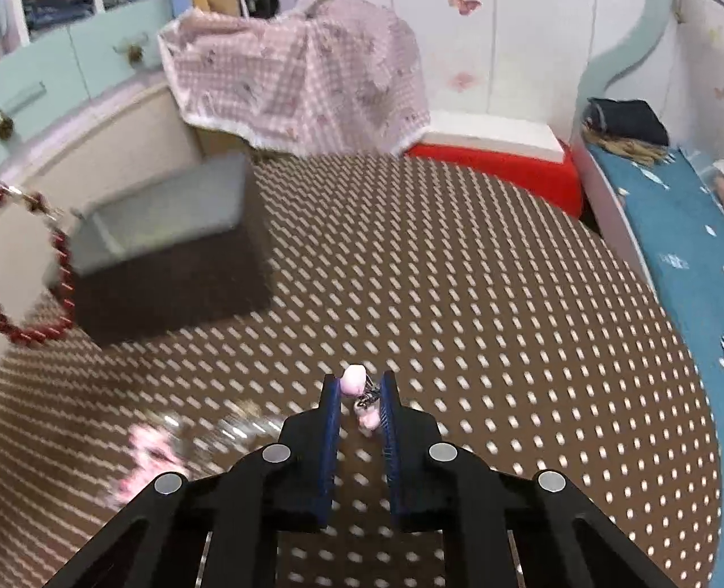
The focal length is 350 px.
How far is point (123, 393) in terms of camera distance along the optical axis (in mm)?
175

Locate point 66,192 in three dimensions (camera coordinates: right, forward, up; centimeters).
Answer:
(-64.7, 54.2, 23.0)

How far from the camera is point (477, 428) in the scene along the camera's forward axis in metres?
0.149

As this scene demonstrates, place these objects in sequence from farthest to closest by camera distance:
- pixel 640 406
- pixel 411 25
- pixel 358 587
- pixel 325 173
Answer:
1. pixel 411 25
2. pixel 325 173
3. pixel 640 406
4. pixel 358 587

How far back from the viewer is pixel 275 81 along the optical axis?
2.180 feet

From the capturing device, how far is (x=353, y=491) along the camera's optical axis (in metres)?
0.135

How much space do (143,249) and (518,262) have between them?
0.226 m

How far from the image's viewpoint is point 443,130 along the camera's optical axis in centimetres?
114.6

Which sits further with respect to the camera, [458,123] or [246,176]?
[458,123]

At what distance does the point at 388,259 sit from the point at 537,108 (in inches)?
55.71

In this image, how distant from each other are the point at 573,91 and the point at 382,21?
82.0cm

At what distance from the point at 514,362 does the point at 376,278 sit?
3.87 inches

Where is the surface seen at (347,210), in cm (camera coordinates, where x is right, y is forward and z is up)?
(-1.1, 27.7, 6.7)

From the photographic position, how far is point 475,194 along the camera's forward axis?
27.9 centimetres

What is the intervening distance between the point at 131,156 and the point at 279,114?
399mm

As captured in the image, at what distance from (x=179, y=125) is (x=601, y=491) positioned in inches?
43.81

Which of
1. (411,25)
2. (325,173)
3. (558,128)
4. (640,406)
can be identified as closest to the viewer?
(640,406)

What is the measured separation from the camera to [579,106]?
1081mm

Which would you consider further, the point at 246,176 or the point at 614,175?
the point at 614,175

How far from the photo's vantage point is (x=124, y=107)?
0.638 metres

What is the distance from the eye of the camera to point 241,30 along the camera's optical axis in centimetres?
79.2

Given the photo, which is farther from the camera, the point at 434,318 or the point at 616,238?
the point at 616,238

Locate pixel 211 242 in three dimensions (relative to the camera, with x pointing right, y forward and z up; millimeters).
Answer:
(-76, 165, 26)
